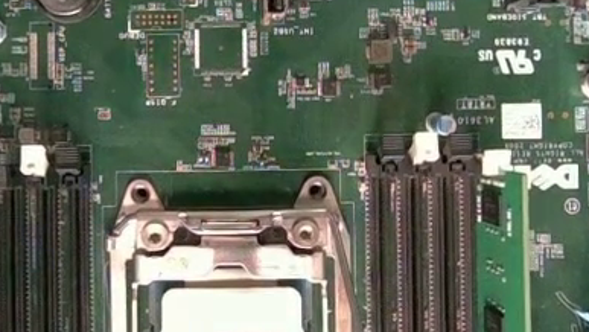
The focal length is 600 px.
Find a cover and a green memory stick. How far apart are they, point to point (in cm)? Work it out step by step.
Cover: at (219, 262), depth ≈ 18.4 cm
Green memory stick: at (503, 300), depth ≈ 17.0 cm
Offset in the image plane ≈ 8.1 cm
Depth offset = 18.4 - 17.0 = 1.4 cm
Distance = √(offset in the image plane² + depth offset²) = √(8.1² + 1.4²) = 8.2 cm
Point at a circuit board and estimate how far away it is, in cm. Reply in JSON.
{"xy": [335, 43], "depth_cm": 19.3}
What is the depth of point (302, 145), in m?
0.192
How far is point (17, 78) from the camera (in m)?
0.192
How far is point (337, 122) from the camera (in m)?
0.192
